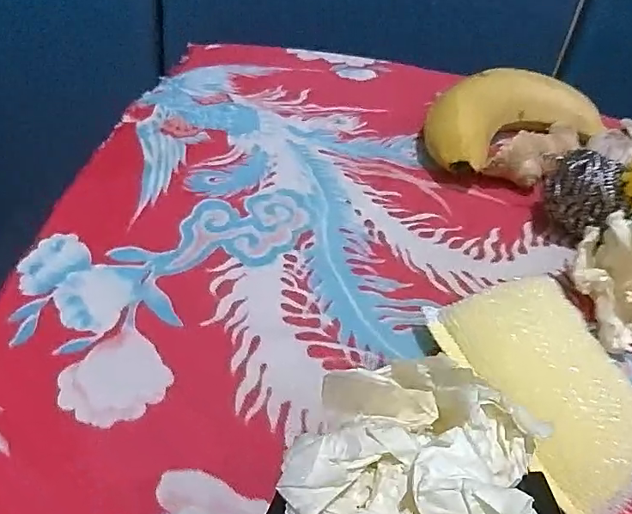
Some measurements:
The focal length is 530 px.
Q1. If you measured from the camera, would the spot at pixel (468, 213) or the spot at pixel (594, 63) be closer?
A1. spot at pixel (468, 213)

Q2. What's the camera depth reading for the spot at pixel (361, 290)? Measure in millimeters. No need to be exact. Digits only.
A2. 198

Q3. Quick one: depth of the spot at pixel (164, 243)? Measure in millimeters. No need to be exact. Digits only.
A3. 212

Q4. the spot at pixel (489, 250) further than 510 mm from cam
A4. No

